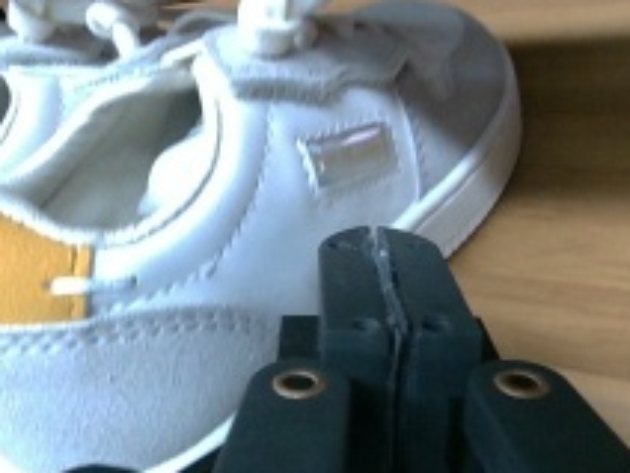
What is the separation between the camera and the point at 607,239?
0.143 m

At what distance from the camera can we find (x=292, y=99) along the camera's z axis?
0.378 feet

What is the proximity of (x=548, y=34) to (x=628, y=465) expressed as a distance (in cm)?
18.0

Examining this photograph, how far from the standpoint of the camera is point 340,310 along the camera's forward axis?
81 mm

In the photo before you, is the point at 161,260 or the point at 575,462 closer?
the point at 575,462

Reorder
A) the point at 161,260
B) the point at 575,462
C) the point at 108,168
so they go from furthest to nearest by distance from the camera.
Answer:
the point at 108,168 → the point at 161,260 → the point at 575,462

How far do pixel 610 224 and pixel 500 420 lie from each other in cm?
9.6

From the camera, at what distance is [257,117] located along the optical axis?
0.362ft

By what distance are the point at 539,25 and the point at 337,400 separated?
186mm

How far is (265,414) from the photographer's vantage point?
0.217ft

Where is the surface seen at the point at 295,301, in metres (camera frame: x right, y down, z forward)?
(-0.003, 0.012, 0.116)

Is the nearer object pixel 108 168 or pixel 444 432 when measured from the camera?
pixel 444 432

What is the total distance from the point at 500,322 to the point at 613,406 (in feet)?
0.093

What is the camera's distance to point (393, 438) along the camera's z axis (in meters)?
0.080

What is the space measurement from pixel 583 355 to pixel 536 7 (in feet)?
0.481

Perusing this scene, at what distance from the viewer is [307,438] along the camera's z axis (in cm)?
6.3

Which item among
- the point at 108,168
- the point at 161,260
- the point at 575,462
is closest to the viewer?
the point at 575,462

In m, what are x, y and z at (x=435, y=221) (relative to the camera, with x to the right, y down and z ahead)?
(0.025, -0.003, 0.134)

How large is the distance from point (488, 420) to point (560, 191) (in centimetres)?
10.6

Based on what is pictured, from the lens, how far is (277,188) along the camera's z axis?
113 mm

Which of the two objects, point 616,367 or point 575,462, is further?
point 616,367

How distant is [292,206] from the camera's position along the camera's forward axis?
0.377ft

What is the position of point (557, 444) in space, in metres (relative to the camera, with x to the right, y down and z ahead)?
(0.023, 0.020, 0.061)
